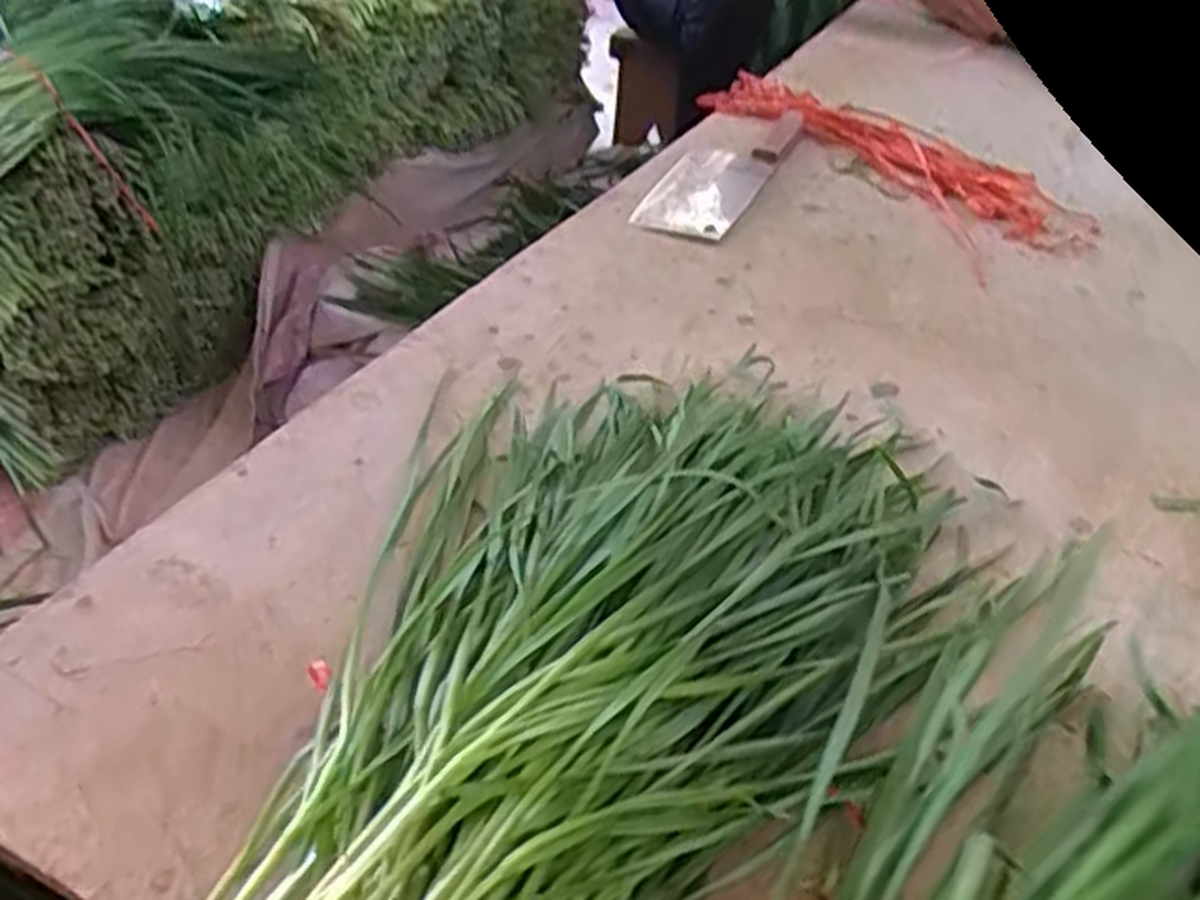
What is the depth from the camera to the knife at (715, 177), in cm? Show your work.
Edges: (788, 113), (676, 236)
Actual span parallel to the image plane: about 15.4 cm
Span in the image = sqrt((788 - 676)^2 + (236 - 113)^2) = 166 px
Focal length: about 1070 px
Depth = focal length * actual span / span in the image = 1070 * 15.4 / 166 = 99.3 cm
